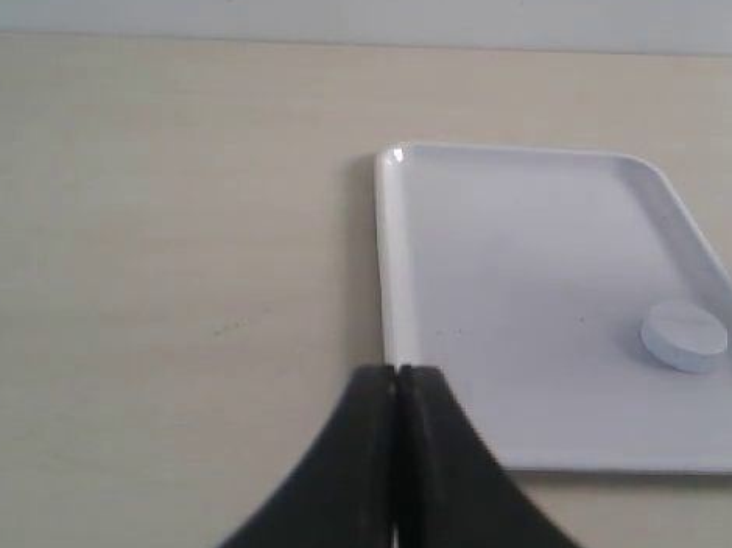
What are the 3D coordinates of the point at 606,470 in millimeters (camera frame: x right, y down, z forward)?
(98, 80, 317)

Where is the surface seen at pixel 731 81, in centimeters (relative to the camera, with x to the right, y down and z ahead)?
(31.6, -16.7, 64.8)

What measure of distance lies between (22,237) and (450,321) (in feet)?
0.745

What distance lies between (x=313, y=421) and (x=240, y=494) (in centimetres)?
4.4

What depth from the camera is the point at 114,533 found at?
0.933ft

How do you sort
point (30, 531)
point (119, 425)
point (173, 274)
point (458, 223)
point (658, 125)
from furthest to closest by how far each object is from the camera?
point (658, 125)
point (458, 223)
point (173, 274)
point (119, 425)
point (30, 531)

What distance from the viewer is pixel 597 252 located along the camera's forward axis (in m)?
0.435

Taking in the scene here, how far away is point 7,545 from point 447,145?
33.5cm

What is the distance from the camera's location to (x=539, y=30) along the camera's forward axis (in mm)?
648

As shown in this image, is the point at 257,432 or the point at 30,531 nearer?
the point at 30,531

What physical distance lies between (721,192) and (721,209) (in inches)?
0.85

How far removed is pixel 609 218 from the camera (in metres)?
0.463

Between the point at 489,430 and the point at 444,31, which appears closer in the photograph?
the point at 489,430

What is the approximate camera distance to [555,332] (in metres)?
0.380

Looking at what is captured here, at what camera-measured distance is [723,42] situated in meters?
0.676

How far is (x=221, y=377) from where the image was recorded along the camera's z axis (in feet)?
1.129

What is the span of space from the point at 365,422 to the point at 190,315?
0.944 feet

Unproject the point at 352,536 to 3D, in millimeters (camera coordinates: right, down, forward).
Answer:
(-1, 24, 74)

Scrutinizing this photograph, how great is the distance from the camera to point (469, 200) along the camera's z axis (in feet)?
1.534

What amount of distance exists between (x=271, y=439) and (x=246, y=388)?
0.030 metres

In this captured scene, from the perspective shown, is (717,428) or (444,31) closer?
(717,428)

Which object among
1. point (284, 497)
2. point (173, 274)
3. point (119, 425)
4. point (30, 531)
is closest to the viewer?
point (284, 497)

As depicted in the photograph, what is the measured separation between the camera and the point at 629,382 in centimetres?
35.8
